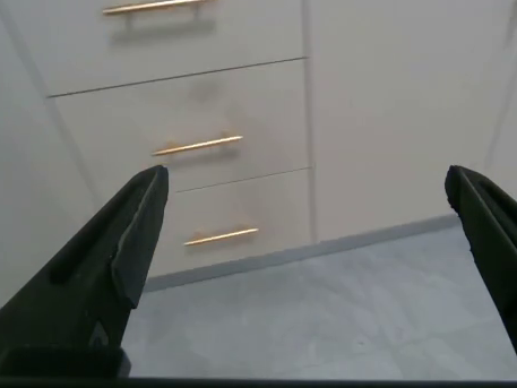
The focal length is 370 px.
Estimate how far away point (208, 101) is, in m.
0.614
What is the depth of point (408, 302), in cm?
84.9
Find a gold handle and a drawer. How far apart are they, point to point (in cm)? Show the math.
Gold handle: at (160, 5), depth ~ 49.8 cm
Drawer: at (94, 50), depth ~ 52.5 cm
Gap across the image ~ 11.5 cm
Depth gap = 52.5 - 49.8 = 2.7 cm
Distance = sqrt(gap across the image**2 + depth gap**2) = sqrt(11.5**2 + 2.7**2) = 11.8 cm
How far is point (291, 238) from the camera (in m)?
0.879
